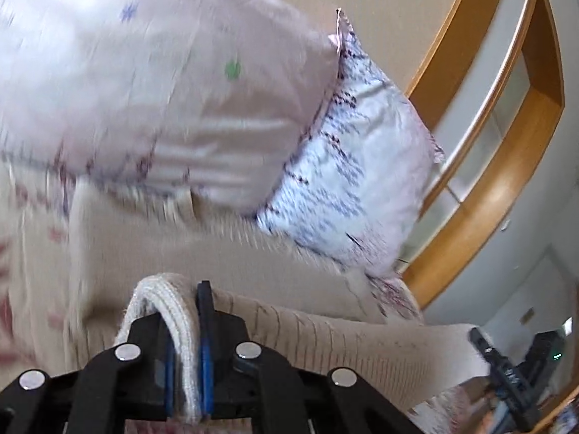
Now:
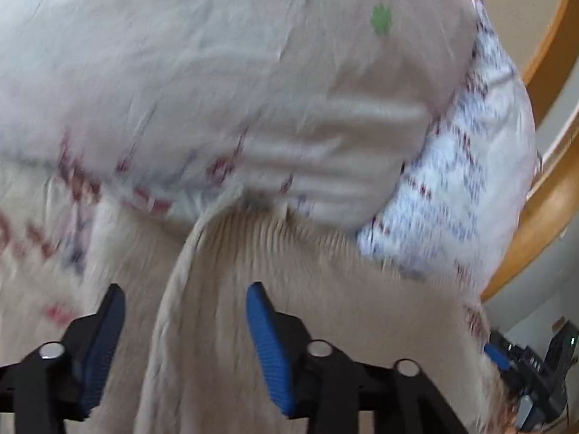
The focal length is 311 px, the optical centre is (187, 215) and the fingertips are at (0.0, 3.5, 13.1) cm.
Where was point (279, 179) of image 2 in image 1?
[181, 171]
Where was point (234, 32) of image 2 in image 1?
[145, 89]
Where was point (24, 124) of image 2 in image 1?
[37, 139]
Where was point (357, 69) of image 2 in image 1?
[218, 101]
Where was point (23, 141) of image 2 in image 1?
[34, 148]
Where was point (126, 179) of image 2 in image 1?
[92, 173]
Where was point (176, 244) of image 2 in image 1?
[122, 210]
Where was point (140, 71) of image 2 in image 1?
[100, 112]
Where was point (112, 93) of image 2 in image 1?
[86, 123]
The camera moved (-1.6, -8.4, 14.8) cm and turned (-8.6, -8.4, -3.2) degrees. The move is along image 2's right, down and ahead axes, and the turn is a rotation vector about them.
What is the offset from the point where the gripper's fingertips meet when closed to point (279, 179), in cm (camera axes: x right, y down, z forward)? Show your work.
Same point in image 1: (181, 171)
Lens distortion: small
Corrected for the turn = (181, 171) rotated by (8.6, 8.4, 3.2) degrees = (231, 122)
Disparity in y = 122 - 179 = -57 px
Pixels from centre = 122 - 215 = -93 px
Depth = (focal length * move down - pixels from centre * move ahead) / disparity = (311 * (-8.4) - (-93) * 14.8) / (-57) = (-2612.4 - (-1376.4)) / (-57) = -1236 / (-57) = 21.7 cm
Right of the camera ~ 6.6 cm
Down from the camera ~ -2.6 cm
Offset = (right, down, depth) - fingertips = (6.6, -2.6, 21.7) - (0.0, 3.5, 13.1) = (6.6, -6.1, 8.6) cm
If I closed now, would that point be between the fingertips? no
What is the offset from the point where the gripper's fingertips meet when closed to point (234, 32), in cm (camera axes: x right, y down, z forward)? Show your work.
Same point in image 1: (145, 89)
Lens distortion: too large to triangulate
Depth ~ 13.6 cm
Right of the camera ~ 2.4 cm
Down from the camera ~ -9.2 cm
Offset = (right, down, depth) - fingertips = (2.4, -9.2, 13.6) - (0.0, 3.5, 13.1) = (2.4, -12.7, 0.5) cm
If I closed now, would that point be between the fingertips? no
